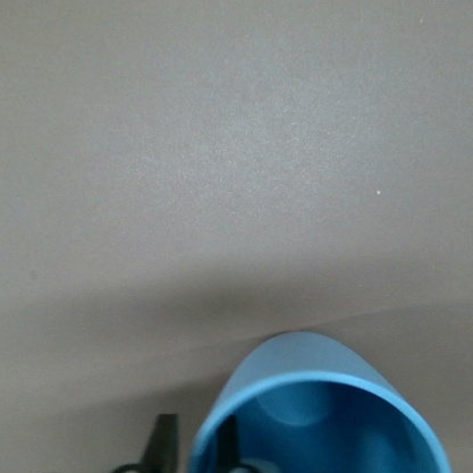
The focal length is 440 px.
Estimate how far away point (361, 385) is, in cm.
13.0
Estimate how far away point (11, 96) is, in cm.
20.3
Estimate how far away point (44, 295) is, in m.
0.219
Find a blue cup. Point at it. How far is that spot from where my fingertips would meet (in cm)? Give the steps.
Where the fingertips would meet: pixel (194, 441), depth ≈ 16.4 cm
Blue cup: pixel (315, 412), depth ≈ 21.2 cm
Forward = object depth - fingertip depth = 21.2 - 16.4 = 4.8 cm
Right of the fingertips ≈ 5.6 cm
Down from the fingertips ≈ 0.4 cm
Total distance = sqrt(forward^2 + right^2 + down^2) = sqrt(4.8^2 + 5.6^2 + 0.4^2) = 7.4 cm
